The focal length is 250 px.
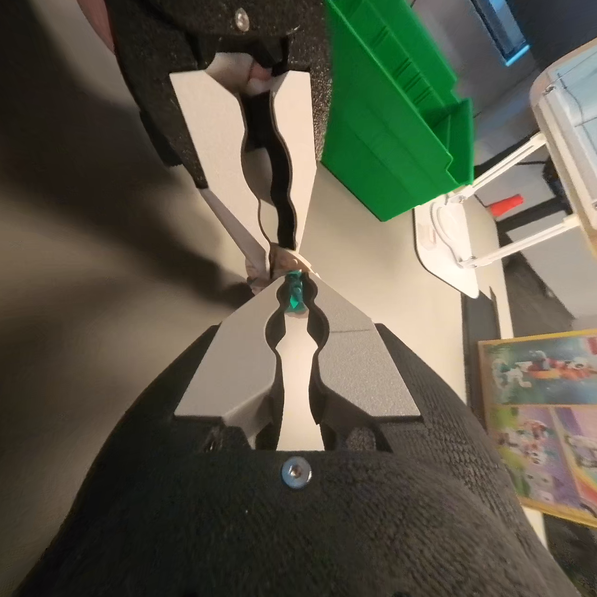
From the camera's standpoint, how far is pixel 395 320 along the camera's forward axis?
28.5 cm

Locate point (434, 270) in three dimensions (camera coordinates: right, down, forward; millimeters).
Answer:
(198, -41, 363)

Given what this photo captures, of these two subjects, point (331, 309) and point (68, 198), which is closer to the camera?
point (331, 309)

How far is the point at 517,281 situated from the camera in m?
2.991

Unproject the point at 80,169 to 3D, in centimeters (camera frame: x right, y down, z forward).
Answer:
(-13.4, -7.9, 15.4)

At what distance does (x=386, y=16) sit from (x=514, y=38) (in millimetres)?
2593

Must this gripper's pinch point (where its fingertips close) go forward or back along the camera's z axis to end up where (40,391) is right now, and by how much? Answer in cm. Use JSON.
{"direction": "back", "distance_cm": 3.4}

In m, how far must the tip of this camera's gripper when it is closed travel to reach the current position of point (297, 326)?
0.068

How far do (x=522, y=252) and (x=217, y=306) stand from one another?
4121 mm

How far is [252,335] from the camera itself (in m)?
0.090

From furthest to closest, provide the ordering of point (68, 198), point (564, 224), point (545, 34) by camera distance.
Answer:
1. point (545, 34)
2. point (564, 224)
3. point (68, 198)

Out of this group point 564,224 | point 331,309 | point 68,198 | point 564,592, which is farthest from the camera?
point 564,224

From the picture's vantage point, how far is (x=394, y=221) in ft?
1.129

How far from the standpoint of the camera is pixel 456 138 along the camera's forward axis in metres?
0.311

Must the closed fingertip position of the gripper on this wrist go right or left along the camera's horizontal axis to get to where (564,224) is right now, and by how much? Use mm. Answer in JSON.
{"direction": "right", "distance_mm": 316}

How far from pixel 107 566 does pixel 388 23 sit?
496 mm

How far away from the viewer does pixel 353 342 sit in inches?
3.41

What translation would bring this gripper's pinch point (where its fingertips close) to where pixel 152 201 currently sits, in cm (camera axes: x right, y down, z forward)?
(-10.0, -5.4, 2.0)

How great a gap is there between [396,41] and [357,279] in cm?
32.1

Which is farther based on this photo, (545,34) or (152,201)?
(545,34)

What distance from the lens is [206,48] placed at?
96 millimetres

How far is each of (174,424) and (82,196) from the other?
161 mm

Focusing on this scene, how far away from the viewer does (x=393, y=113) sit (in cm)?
21.9

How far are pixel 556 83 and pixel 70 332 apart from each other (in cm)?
58.2

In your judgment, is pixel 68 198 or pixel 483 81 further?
pixel 483 81

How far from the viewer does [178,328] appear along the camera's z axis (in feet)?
0.524

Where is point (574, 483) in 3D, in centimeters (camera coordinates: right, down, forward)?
(27.4, 18.3, 24.9)
